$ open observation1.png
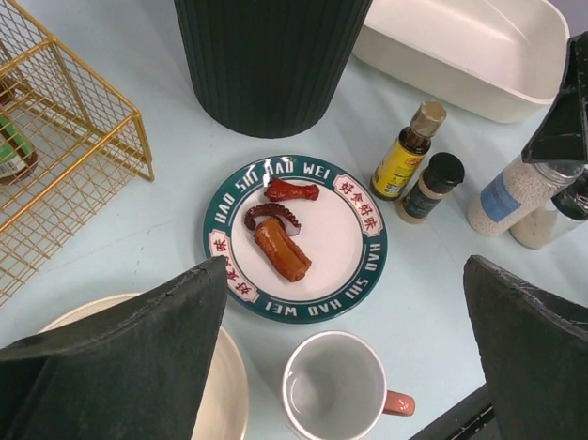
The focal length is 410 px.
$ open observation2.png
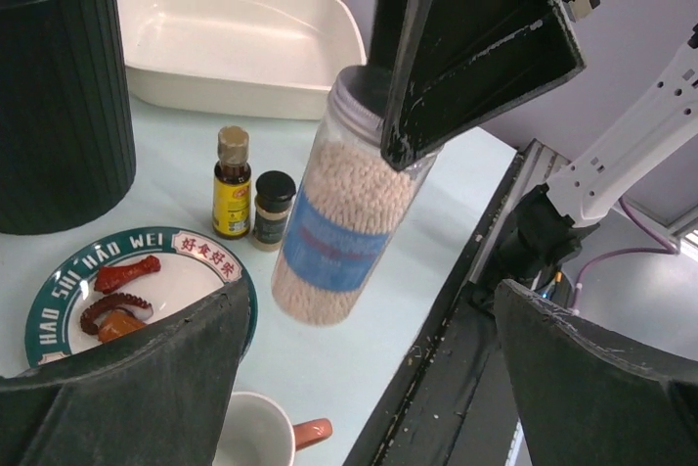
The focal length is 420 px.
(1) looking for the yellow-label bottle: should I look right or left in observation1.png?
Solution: right
